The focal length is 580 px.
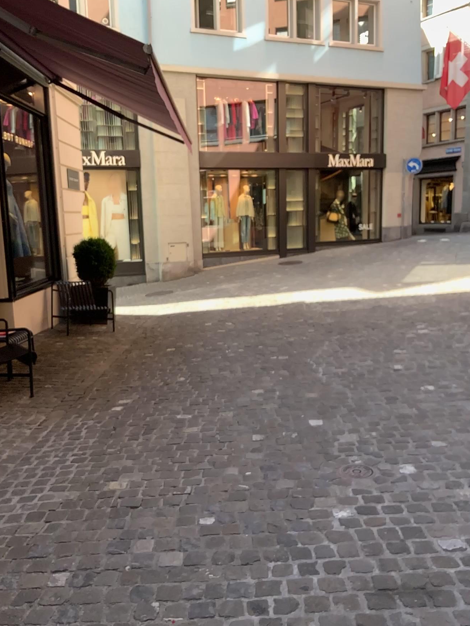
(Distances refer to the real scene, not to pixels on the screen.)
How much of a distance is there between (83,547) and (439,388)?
9.10 feet

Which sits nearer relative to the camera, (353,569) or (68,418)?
(353,569)

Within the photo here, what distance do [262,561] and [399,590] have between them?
521 mm

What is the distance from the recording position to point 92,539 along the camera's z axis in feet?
8.22

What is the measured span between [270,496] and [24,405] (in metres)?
2.65

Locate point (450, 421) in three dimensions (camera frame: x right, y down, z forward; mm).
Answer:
(1323, 664, 3563)

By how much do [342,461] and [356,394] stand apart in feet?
3.92

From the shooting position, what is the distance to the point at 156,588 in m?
2.14

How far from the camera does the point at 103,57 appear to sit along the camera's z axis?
4.32 m

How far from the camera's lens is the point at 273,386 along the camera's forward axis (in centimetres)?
462

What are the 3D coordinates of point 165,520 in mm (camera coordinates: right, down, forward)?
(-315, 937, 2608)

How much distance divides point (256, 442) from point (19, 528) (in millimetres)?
1400

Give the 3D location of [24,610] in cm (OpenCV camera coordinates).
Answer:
(-75, 107, 208)

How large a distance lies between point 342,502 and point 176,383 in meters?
2.51

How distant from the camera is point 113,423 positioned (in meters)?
4.05

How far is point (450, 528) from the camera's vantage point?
2.38m

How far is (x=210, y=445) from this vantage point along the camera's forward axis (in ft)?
11.4

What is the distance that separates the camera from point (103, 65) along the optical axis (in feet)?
14.4

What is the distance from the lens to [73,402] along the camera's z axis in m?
4.64
